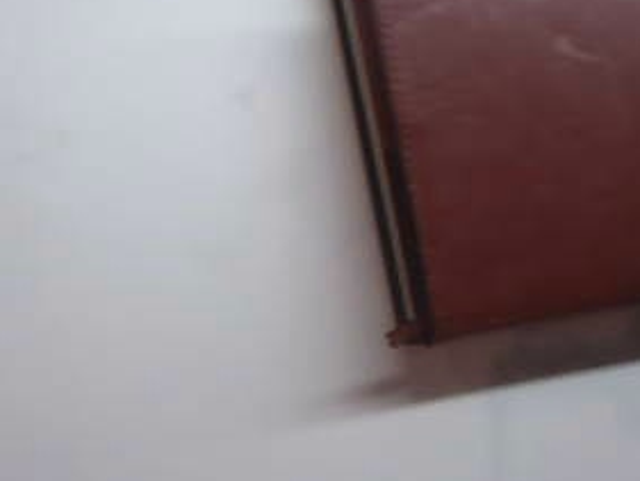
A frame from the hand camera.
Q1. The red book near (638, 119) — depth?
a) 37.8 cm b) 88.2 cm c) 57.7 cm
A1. a)

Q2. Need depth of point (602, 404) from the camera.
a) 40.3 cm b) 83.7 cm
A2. a)

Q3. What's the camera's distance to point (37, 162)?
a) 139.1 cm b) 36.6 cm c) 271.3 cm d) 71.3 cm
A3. b)

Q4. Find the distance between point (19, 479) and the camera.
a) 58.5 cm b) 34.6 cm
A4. b)

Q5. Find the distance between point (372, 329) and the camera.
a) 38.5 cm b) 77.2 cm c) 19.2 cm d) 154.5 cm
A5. a)

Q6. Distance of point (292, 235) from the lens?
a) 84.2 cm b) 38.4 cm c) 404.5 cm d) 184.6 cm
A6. b)

